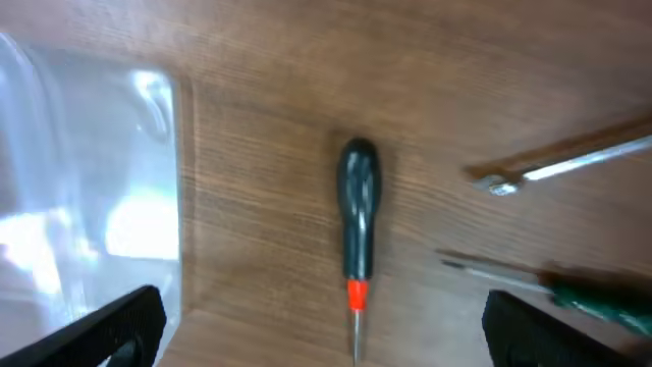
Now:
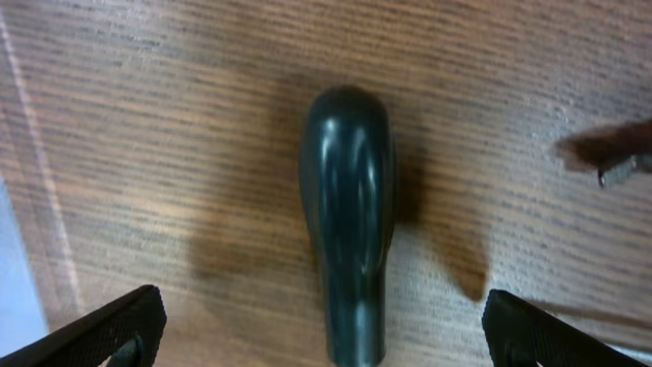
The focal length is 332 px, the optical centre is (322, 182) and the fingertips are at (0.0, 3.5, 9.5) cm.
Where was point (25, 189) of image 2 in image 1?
[184, 178]
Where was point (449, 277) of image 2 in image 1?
[408, 236]
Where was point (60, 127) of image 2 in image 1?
[211, 147]
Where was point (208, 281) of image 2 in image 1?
[275, 235]
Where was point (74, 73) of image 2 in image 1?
[225, 123]
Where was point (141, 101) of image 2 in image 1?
[256, 137]
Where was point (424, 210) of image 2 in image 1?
[394, 198]
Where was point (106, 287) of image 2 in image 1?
[215, 237]
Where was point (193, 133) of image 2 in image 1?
[280, 153]
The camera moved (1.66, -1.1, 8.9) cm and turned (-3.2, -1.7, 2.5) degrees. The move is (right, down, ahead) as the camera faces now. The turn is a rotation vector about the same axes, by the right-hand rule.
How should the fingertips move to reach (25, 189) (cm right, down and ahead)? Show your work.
In image 1: (184, 178)
Lens distortion: small
Without the rotation = (184, 178) rotated by (3.2, 1.7, -2.5) degrees = (195, 165)
Shift in x = 195 − 25 = 170 px
Pixels from centre = 195 − 322 = -127 px
Depth = (focal length × move right − pixels from centre × move ahead) / shift = (332 × 1.66 − (-127) × 8.9) / 170 = (551.12 − (-1130.3)) / 170 = 1681.42 / 170 = 9.9 cm
Right of the camera ≈ -9.0 cm
Down from the camera ≈ 0.2 cm
From the fingertips = (right, down, depth) − fingertips = (-9.0, 0.2, 9.9) − (0.0, 3.5, 9.5) = (-9.0, -3.3, 0.4) cm
Between the fingers? no
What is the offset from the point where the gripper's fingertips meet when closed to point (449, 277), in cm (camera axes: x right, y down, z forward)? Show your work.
In image 1: (408, 236)
Lens distortion: small
Without the rotation = (408, 236) rotated by (3.2, 1.7, -2.5) degrees = (420, 213)
Shift in y = 213 − 277 = -64 px
Pixels from centre = 213 − 182 = 31 px
Depth = (focal length × move down − pixels from centre × move ahead) / shift = (332 × (-1.1) − 31 × 8.9) / (-64) = (-365.2 − 275.9) / (-64) = -641.1 / (-64) = 10.0 cm
Right of the camera = (x − centre x) × depth / focal length = (449 − 322) × 10.0 / 332 = 3.8 cm
Down from the camera = (y − centre y) × depth / focal length = (277 − 182) × 10.0 / 332 = 2.9 cm
From the fingertips = (right, down, depth) − fingertips = (3.8, 2.9, 10.0) − (0.0, 3.5, 9.5) = (3.8, -0.6, 0.5) cm
Between the fingers? maybe
